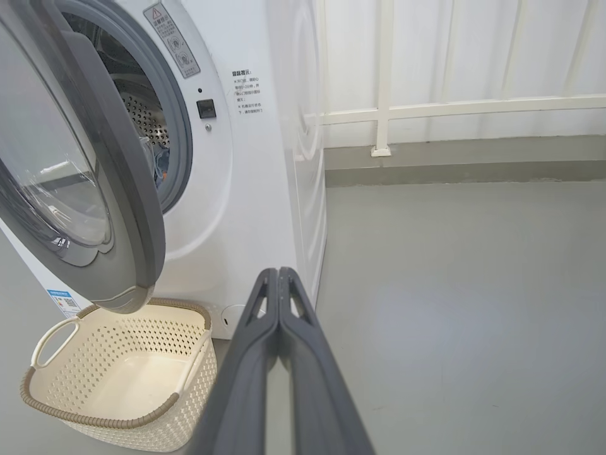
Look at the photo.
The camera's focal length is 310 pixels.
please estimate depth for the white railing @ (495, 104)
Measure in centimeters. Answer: 106.2
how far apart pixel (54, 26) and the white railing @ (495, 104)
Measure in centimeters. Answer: 121.1
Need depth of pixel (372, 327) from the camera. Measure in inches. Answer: 24.5
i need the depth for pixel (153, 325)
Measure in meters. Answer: 0.570
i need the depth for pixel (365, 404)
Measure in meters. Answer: 0.488
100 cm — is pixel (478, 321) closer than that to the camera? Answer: Yep
